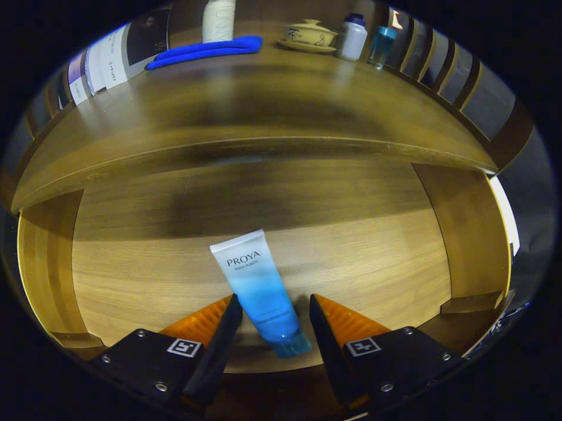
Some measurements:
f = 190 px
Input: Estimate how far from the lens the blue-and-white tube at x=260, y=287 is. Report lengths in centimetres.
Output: 12.2 cm
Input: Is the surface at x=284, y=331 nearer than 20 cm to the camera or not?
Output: yep
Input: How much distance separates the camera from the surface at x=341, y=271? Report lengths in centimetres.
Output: 15.9 cm
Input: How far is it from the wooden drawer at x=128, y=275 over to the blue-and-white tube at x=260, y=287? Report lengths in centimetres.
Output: 13.1 cm
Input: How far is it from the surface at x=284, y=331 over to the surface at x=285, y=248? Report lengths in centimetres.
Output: 7.9 cm
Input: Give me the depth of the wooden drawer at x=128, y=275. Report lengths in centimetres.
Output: 12.9 cm
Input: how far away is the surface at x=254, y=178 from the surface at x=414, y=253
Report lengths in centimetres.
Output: 19.9 cm
